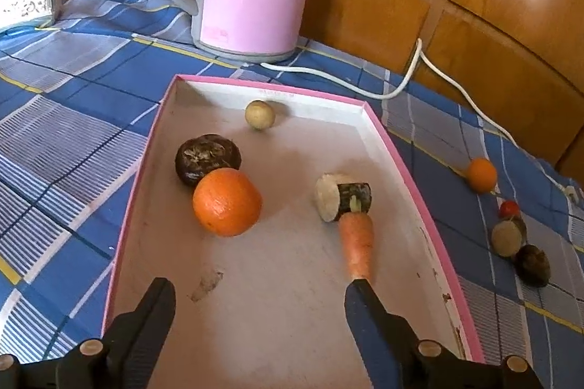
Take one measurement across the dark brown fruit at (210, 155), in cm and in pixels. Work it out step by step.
Real size ≈ 4.4 cm
Edge pixels: (175, 170), (235, 145)
Size in pixels = √((235 − 175)² + (170 − 145)²) = 65 px
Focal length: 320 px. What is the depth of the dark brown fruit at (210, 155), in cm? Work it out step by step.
Depth = focal length × real size ÷ size in pixels = 320 × 4.4 ÷ 65 = 21.7 cm
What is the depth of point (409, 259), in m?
0.206
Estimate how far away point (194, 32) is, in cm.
37.7
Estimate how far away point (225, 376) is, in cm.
13.7
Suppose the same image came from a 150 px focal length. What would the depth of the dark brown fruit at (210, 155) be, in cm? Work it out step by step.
Depth = focal length × real size ÷ size in pixels = 150 × 4.4 ÷ 65 = 10.2 cm
